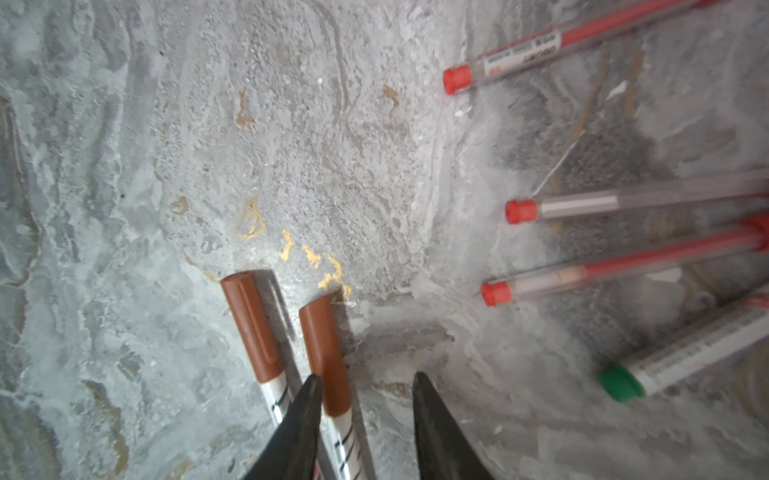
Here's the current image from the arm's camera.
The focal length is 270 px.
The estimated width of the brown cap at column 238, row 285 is 0.01 m.
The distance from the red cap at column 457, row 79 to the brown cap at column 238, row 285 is 0.11 m.
